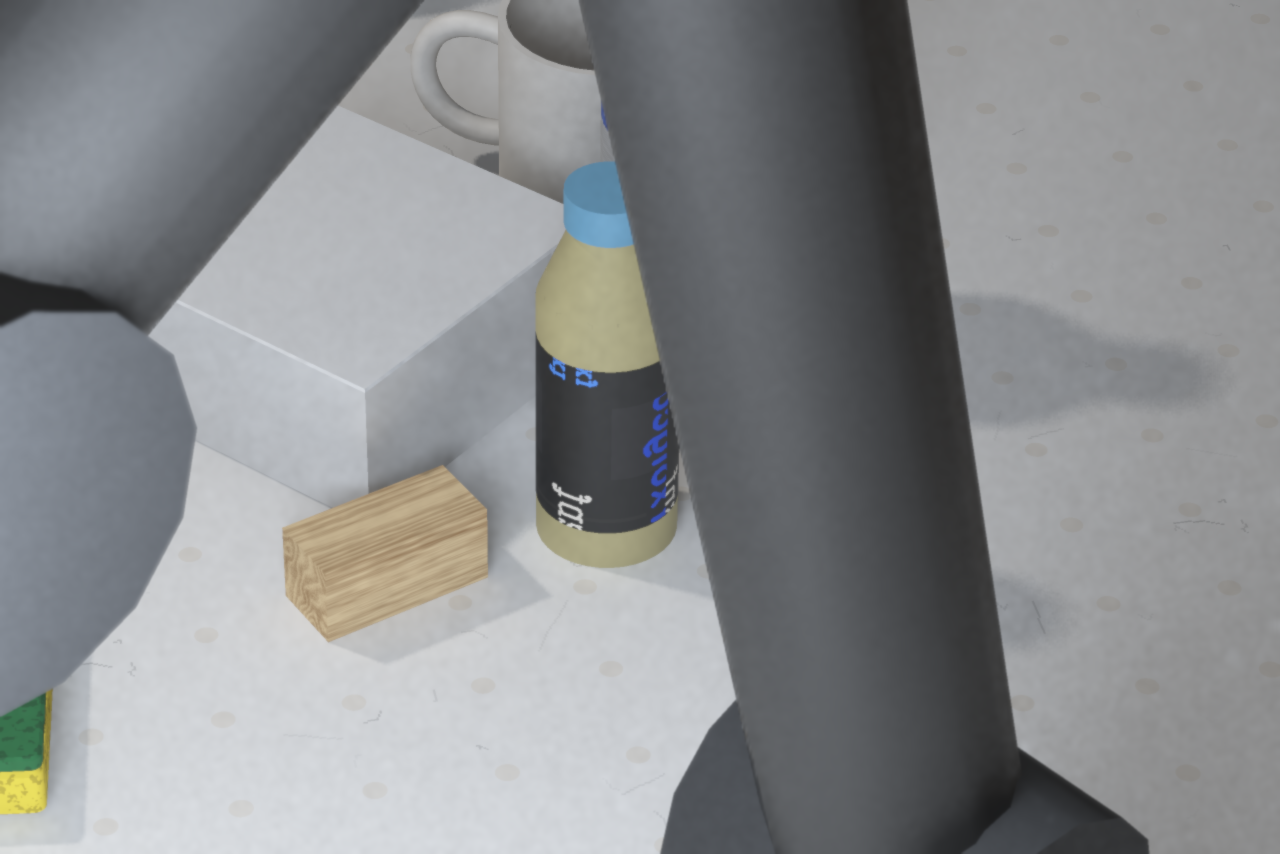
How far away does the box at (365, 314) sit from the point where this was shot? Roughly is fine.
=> Around 1.4 metres.
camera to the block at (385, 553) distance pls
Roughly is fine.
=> Around 1.3 metres.
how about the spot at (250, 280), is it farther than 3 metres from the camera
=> No.
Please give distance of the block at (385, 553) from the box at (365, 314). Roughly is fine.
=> Around 0.1 metres.
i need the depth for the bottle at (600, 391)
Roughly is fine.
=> Around 1.3 metres.
